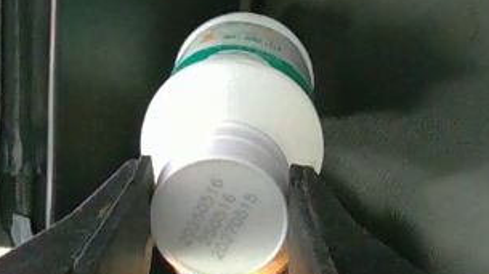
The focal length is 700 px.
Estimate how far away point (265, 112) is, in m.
0.161
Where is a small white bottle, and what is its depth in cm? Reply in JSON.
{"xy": [233, 124], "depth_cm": 15.4}
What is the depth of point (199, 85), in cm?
16.4
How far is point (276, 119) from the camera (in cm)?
16.3
